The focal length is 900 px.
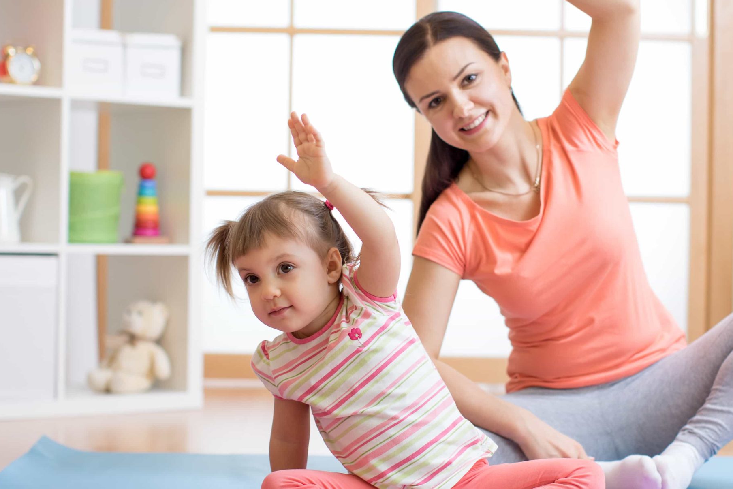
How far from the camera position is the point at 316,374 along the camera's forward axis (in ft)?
3.59

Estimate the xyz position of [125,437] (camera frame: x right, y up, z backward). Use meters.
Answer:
(-0.52, -0.42, -1.97)

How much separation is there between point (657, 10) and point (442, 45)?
1871 mm

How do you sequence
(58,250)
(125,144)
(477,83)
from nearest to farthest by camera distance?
1. (477,83)
2. (58,250)
3. (125,144)

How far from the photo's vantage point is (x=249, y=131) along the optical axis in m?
3.00

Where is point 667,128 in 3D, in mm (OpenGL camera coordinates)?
(990, 381, -2903)

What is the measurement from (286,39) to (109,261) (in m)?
0.91

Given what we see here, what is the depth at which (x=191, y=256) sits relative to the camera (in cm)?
244

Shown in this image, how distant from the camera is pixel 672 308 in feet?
9.42

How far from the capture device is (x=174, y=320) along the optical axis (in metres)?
2.53

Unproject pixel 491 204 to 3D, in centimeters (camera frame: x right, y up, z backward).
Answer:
(20, 6, -142)

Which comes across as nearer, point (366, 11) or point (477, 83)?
point (477, 83)

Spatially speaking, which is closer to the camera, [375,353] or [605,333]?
[375,353]

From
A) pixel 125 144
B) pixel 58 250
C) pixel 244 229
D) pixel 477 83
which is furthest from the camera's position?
pixel 125 144

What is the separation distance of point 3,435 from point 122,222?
38.2 inches

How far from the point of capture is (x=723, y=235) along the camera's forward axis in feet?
9.11

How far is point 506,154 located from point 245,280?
0.53 m

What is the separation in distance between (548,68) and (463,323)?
0.89 m

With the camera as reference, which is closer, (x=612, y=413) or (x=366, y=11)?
(x=612, y=413)

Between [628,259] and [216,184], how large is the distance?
1858 millimetres

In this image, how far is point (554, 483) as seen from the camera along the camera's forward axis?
1.04m

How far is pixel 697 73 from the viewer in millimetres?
2845

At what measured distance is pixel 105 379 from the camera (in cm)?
243
